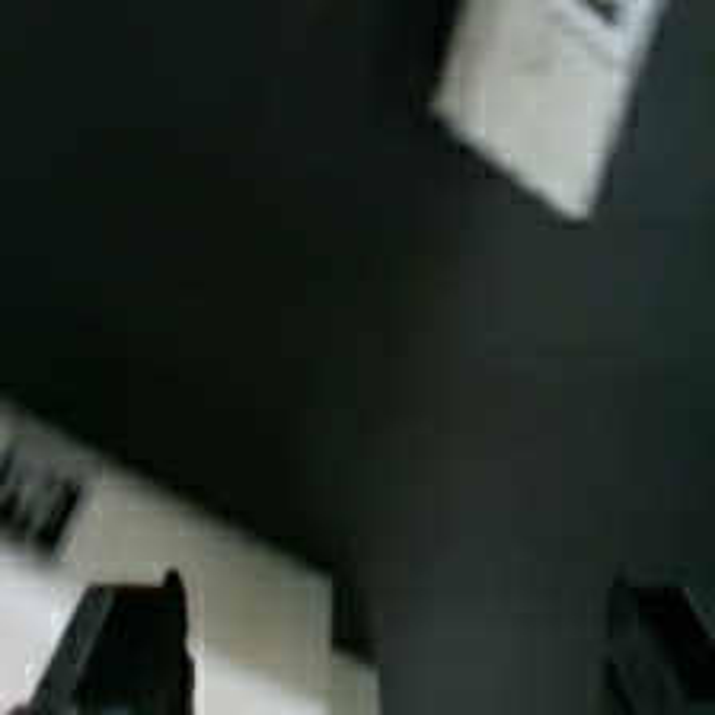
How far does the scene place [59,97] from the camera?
0.13m

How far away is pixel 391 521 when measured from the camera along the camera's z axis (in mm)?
155

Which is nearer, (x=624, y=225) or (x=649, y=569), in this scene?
(x=624, y=225)

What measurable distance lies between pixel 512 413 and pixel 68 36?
0.13 metres

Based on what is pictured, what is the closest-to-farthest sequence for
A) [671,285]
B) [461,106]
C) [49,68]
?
[461,106] → [49,68] → [671,285]

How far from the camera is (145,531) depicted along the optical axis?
0.467 ft

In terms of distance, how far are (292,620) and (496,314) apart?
0.08 meters

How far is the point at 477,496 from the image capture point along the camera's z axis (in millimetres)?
154

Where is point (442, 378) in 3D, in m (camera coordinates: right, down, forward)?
(0.023, 0.004, 0.146)

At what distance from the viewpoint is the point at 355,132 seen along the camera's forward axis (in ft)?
0.43

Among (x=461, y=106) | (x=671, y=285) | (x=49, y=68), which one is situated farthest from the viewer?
(x=671, y=285)

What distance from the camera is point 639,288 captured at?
0.15m

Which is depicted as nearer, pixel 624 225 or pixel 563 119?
pixel 563 119

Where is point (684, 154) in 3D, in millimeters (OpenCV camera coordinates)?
(89, -31, 139)

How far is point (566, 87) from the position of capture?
0.10 metres

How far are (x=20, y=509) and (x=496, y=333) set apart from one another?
0.13m

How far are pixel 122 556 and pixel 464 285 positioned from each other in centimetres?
10.2

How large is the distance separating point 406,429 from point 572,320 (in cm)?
5.1

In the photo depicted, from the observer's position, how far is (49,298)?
13.5 centimetres

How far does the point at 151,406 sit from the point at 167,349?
0.036 ft

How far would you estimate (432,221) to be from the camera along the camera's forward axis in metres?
0.14

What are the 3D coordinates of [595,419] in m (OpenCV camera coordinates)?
(0.070, 0.011, 0.152)

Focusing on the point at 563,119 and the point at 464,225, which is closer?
the point at 563,119
